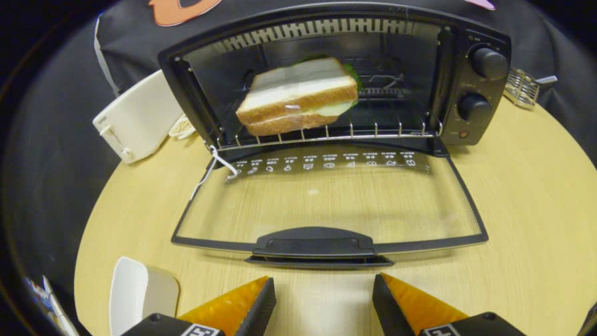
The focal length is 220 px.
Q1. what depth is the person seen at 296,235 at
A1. person not found

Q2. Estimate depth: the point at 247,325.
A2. around 75 mm

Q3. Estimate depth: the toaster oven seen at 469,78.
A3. around 137 mm

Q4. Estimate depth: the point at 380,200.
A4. around 199 mm

